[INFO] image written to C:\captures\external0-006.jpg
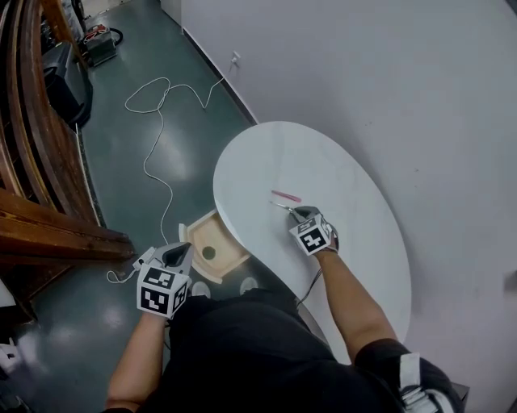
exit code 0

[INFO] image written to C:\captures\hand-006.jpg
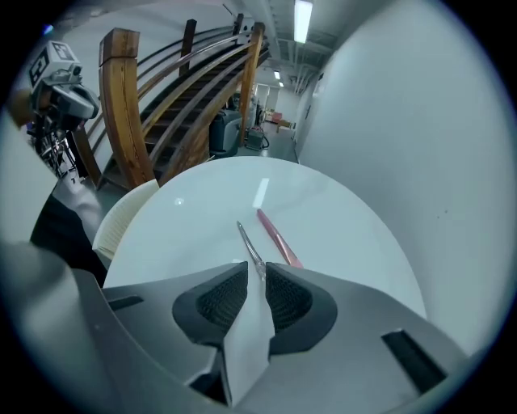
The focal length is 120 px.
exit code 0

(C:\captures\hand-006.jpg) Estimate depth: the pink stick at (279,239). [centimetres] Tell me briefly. Maybe 16.4 cm.
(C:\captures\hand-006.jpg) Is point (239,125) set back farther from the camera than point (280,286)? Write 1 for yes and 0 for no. 1
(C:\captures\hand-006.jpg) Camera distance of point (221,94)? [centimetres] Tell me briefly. Its depth is about 122.9 cm.
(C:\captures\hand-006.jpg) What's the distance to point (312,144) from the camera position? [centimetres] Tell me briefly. Estimated at 154.8 cm.
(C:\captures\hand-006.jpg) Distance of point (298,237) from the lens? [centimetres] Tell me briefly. The depth is 17.8 cm.
